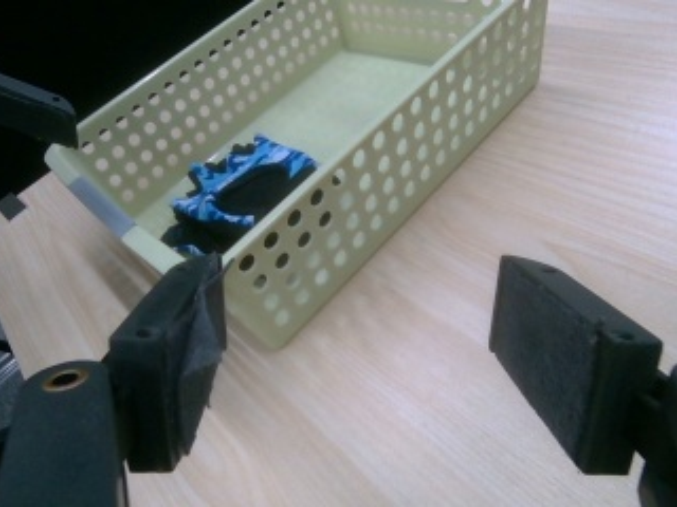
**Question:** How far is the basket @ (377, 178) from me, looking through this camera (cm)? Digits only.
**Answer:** 24.1

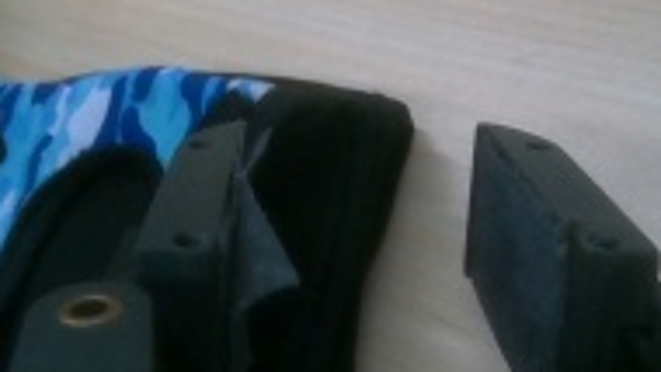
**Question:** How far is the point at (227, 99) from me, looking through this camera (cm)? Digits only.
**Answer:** 13.0

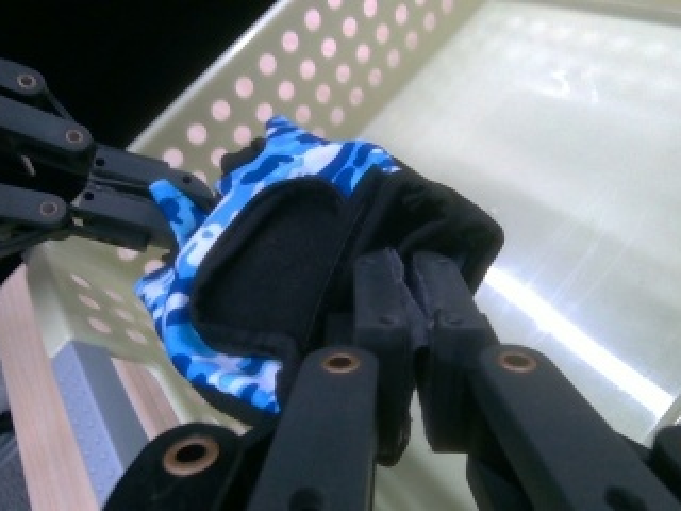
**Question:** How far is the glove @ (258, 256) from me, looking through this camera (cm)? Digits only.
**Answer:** 11.8

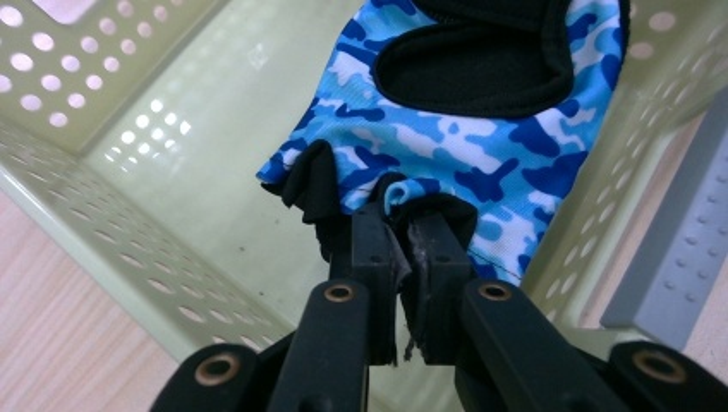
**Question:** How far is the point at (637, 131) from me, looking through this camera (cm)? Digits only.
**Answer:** 15.6

